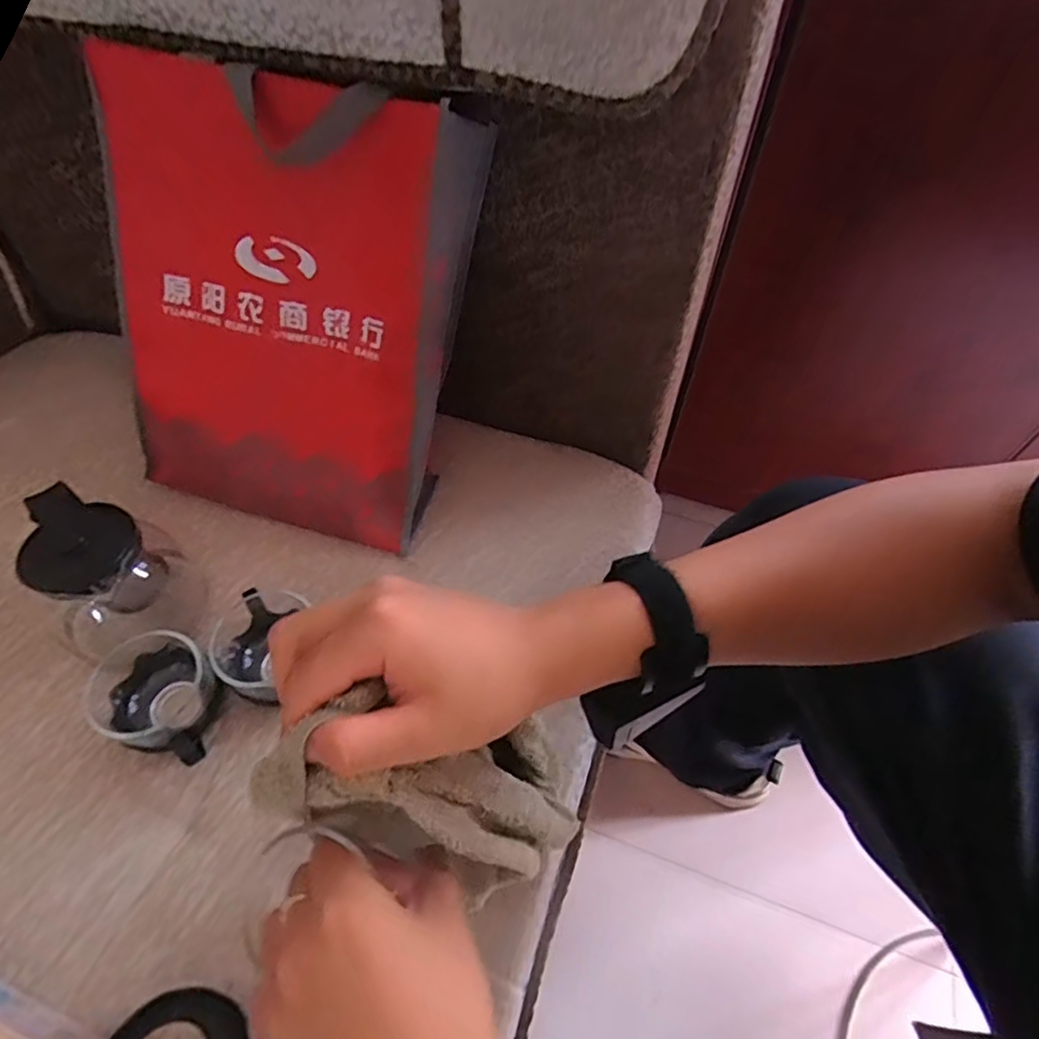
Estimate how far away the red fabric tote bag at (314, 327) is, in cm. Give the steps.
Opposite edges: (289, 79), (292, 525)
True size: about 36.3 cm
Size in the image = sqrt((292 - 289)^2 + (525 - 79)^2) = 446 px
Focal length: about 610 px
Distance from the camera = focal length * true size / size in the image = 610 * 36.3 / 446 = 49.6 cm
